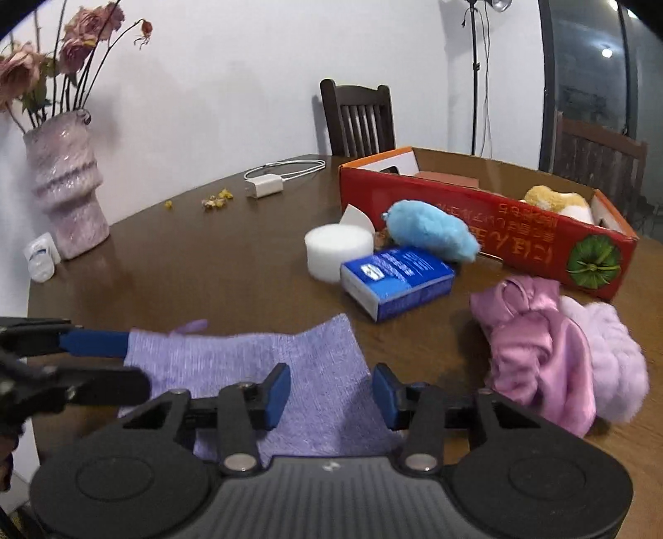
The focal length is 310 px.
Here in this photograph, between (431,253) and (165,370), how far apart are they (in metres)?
0.217

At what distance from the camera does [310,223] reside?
14.83 inches

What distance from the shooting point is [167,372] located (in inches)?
6.66

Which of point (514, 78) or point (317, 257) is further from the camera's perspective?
point (514, 78)

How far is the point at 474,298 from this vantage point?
0.624 ft

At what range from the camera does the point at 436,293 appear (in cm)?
22.9

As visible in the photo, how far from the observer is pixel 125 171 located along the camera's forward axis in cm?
48.4

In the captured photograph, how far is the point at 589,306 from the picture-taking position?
0.160m

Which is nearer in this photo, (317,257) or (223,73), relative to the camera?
(317,257)

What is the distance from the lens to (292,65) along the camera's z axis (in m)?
0.680

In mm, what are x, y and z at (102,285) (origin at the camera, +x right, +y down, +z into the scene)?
(-279, -17, 296)

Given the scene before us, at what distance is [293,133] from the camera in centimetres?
79.4

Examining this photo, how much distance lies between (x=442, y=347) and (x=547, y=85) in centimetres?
196.2

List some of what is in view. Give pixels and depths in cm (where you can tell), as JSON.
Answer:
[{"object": "white foam cylinder", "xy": [338, 251], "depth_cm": 24.6}, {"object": "brown worktop", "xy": [207, 270], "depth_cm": 29.7}, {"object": "blue packet", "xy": [398, 282], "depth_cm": 21.1}, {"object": "yellow plush", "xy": [551, 199], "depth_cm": 32.2}, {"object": "open red cardboard box", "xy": [477, 232]}, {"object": "blue plush", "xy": [431, 230], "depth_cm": 22.8}]

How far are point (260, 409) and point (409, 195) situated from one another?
265mm

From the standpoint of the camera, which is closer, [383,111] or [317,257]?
[317,257]

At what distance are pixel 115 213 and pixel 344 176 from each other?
494mm

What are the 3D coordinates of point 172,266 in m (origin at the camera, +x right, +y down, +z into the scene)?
(-0.180, -0.037, 0.312)
